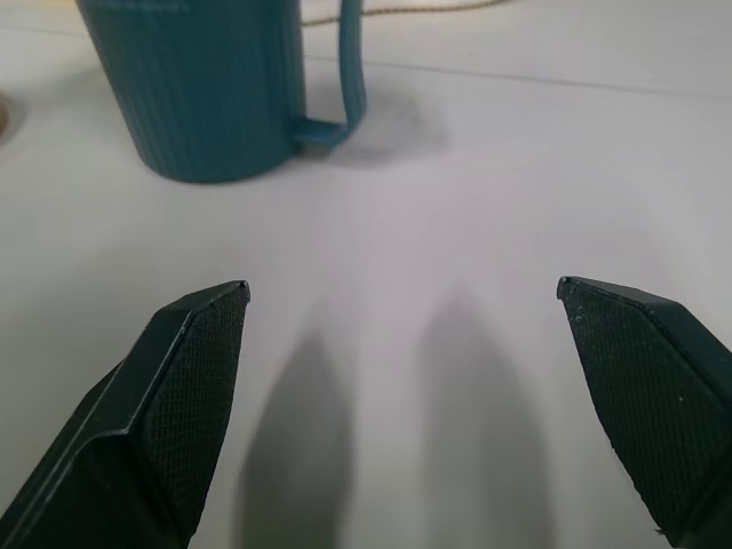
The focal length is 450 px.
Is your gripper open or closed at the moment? It's open.
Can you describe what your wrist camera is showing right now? I'm looking down at a pale, smooth surface with the two dark jaws of my gripper on either side of the view. A teal, ribbed mug with a handle stands near the top left, and part of a thin, brownish cord runs along the top edge. Soft shadows fall across the surface between my jaws.
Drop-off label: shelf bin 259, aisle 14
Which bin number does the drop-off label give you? Bin 259
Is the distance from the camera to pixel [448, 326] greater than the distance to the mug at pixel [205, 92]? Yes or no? no
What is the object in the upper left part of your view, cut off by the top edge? It's a teal mug with a ribbed side and a handle.
